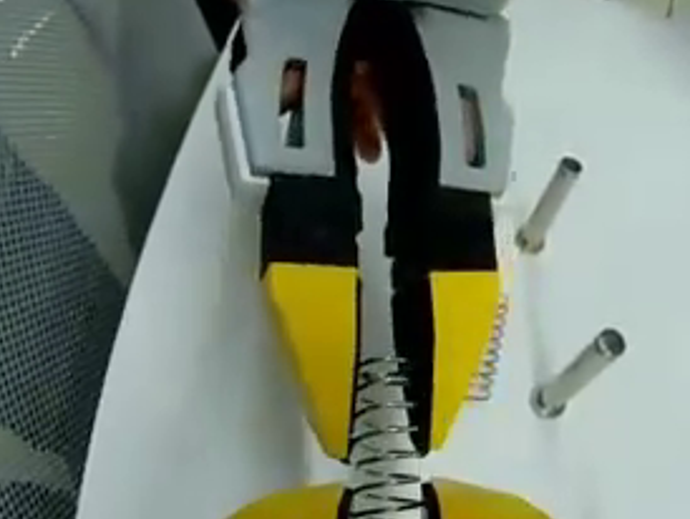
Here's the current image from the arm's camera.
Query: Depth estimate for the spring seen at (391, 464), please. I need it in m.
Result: around 0.122 m
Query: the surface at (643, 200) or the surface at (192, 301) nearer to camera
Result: the surface at (192, 301)
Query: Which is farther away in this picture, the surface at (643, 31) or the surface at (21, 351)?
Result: the surface at (643, 31)
